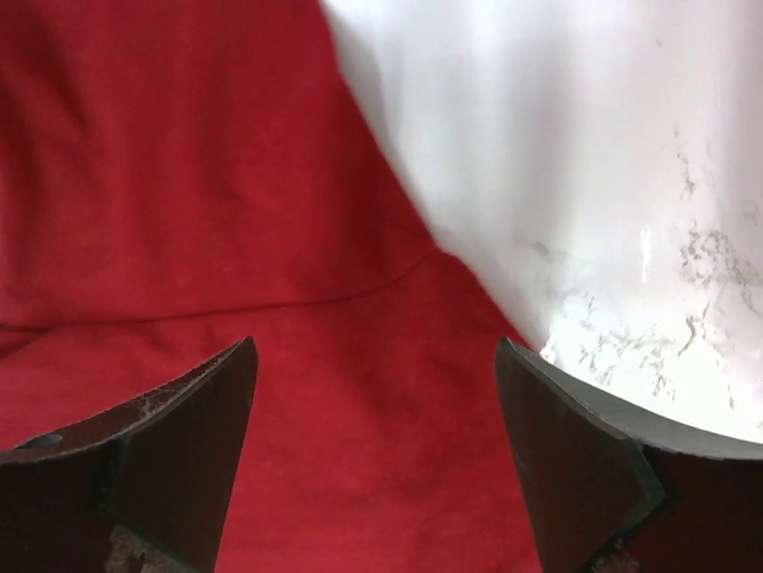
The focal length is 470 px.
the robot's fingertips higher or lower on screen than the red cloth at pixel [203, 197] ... lower
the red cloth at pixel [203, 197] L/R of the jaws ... left
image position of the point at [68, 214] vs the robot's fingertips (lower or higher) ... higher
